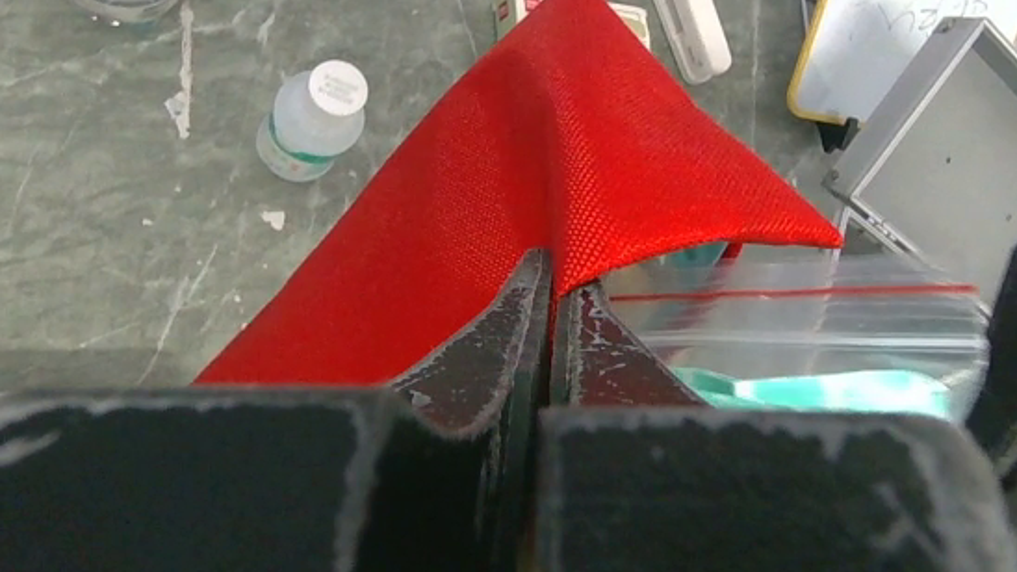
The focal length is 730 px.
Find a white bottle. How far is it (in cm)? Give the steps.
Pixel: (310, 127)
Endpoints: (282, 87), (344, 149)
Apparent span = sqrt((344 - 282)^2 + (149 - 87)^2) = 88 px
True span: about 4.3 cm
Depth = focal length * true span / apparent span = 730 * 4.3 / 88 = 35.7 cm
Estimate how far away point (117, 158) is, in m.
0.382
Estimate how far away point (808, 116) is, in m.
0.643
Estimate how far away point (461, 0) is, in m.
0.515
